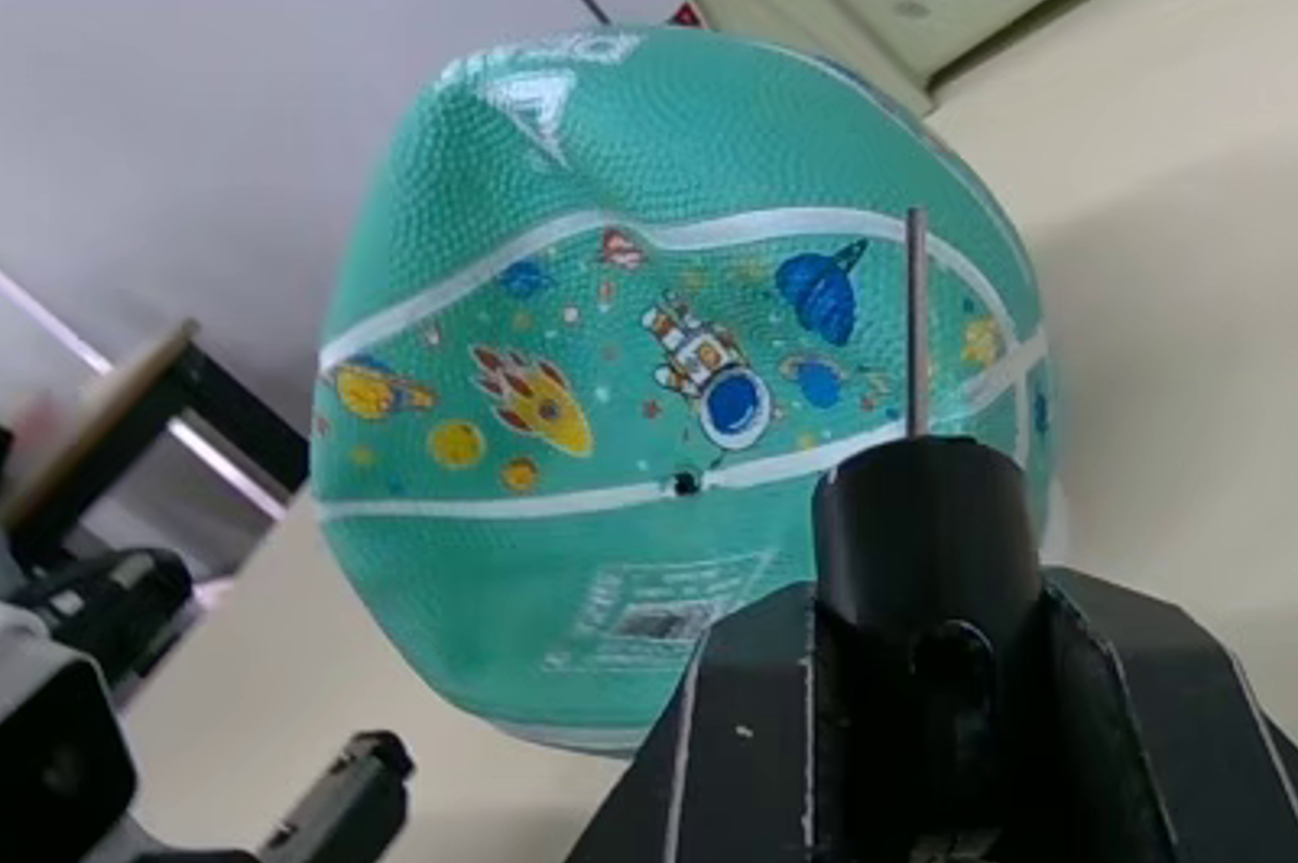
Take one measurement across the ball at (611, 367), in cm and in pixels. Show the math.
True size ≈ 17.2 cm
Edges: (322, 525), (969, 173)
Apparent size = √((969 − 322)² + (525 − 173)²) = 737 px
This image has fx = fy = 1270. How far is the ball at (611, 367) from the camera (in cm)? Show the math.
Depth = focal length × true size ÷ apparent size = 1270 × 17.2 ÷ 737 = 29.6 cm
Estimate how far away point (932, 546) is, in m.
0.09
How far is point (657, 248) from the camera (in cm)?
26.6
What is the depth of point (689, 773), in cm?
7.3
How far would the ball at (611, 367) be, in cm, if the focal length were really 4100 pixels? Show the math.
Depth = focal length × true size ÷ apparent size = 4100 × 17.2 ÷ 737 = 95.7 cm
